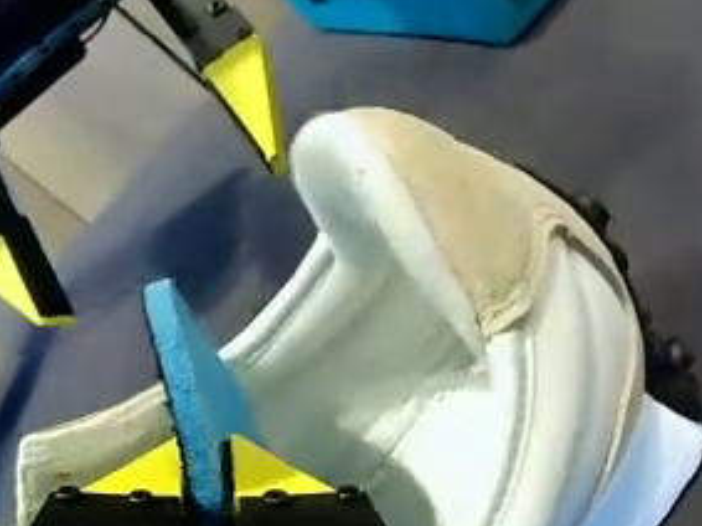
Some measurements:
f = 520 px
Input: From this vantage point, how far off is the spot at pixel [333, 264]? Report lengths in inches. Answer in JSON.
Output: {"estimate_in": 5}
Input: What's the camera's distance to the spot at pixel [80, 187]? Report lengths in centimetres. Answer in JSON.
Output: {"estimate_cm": 171}
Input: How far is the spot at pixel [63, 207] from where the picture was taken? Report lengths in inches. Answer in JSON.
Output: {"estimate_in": 70}
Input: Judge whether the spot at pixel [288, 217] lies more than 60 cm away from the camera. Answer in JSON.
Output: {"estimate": false}
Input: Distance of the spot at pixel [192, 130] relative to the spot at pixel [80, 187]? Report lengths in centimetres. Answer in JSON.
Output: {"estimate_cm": 126}
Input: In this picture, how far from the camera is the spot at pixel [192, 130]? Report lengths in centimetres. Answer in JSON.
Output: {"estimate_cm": 70}
